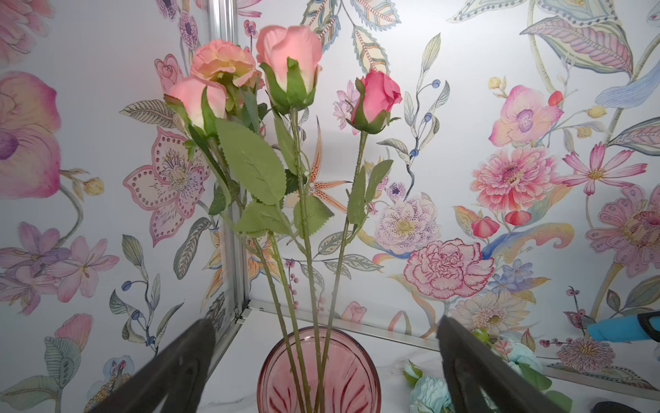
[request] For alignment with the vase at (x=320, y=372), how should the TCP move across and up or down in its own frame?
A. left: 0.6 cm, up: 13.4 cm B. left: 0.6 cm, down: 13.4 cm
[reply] B
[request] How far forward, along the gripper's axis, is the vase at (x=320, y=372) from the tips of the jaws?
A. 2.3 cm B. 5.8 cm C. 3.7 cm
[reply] B
